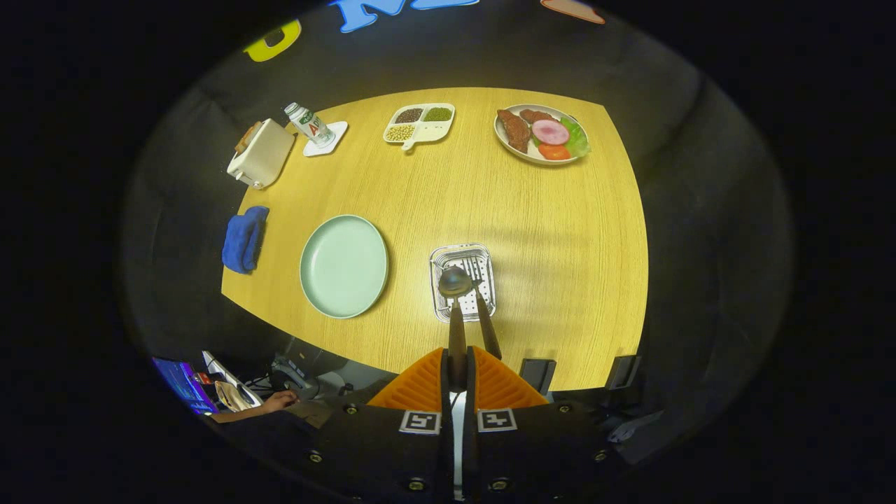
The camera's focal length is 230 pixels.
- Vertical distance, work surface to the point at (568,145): 3.1 cm
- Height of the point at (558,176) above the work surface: 0.0 cm
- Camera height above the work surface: 36.1 cm
